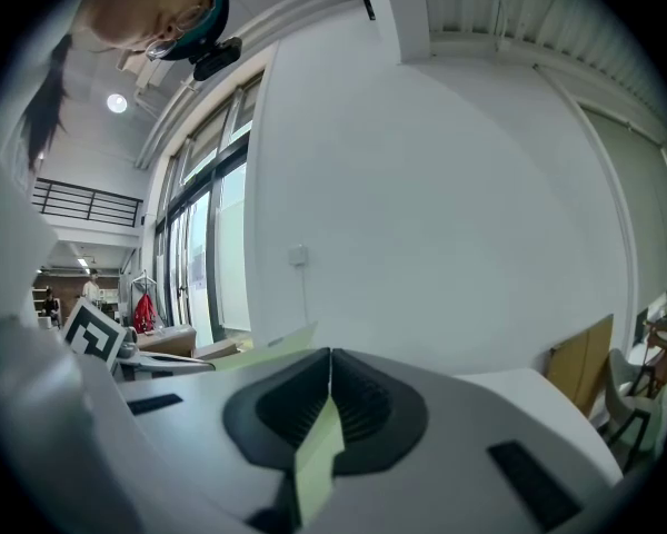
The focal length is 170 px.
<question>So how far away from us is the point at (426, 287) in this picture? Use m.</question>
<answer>0.566</answer>
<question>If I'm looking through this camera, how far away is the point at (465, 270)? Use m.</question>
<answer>0.515</answer>
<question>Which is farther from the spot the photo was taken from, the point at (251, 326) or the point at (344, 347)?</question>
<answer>point at (251, 326)</answer>
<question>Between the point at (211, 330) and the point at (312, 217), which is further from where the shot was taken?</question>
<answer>point at (211, 330)</answer>
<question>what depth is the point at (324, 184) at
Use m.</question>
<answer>0.752</answer>
